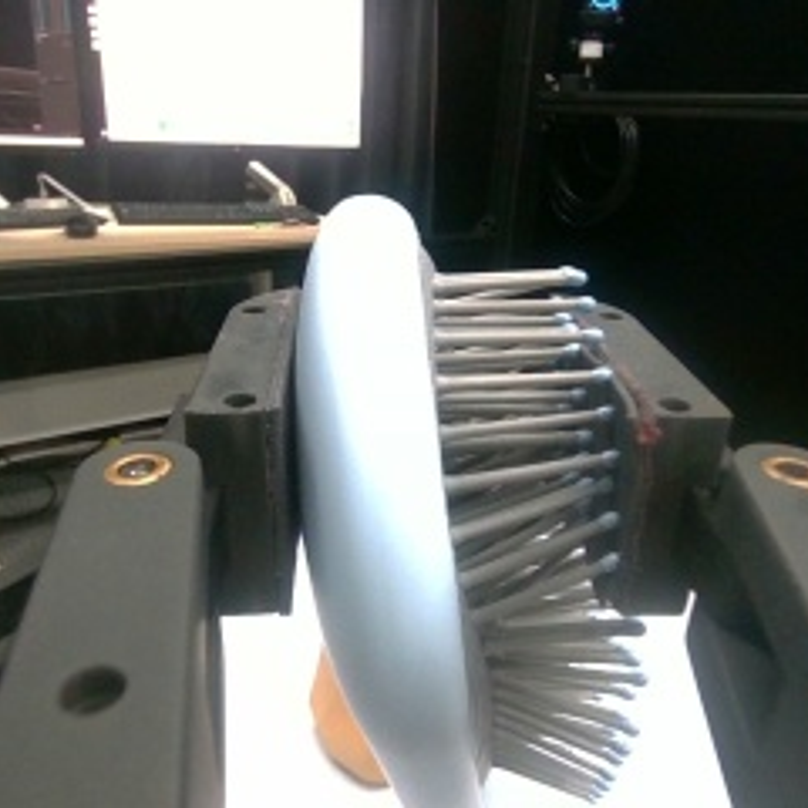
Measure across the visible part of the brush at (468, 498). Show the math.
Real size ≈ 3.9 cm
Edges: (305, 517), (612, 483)
Size in pixels = √((612 - 305)² + (517 - 483)²) = 309 px
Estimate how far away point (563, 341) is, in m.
0.106
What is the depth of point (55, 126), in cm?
151.1
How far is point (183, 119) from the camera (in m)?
1.618
